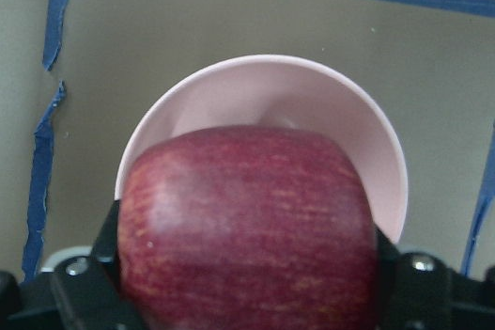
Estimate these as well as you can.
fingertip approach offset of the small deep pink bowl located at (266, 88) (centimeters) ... 6.6
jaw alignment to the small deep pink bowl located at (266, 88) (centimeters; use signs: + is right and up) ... 1.8, 3.9
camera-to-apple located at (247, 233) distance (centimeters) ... 11.6
